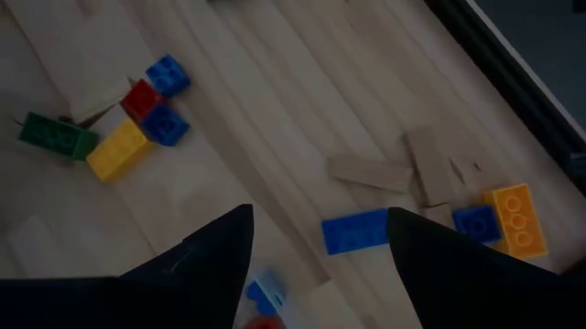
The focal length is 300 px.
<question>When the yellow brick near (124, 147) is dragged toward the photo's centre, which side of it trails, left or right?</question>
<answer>left</answer>
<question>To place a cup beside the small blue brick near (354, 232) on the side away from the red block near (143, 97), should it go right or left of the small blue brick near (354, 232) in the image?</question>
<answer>right</answer>
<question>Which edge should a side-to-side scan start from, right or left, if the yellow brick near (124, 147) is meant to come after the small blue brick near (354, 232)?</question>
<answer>right</answer>
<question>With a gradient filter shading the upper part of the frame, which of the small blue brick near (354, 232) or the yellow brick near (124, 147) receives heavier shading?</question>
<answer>the yellow brick</answer>
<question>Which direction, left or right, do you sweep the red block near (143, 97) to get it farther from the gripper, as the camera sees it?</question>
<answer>left</answer>
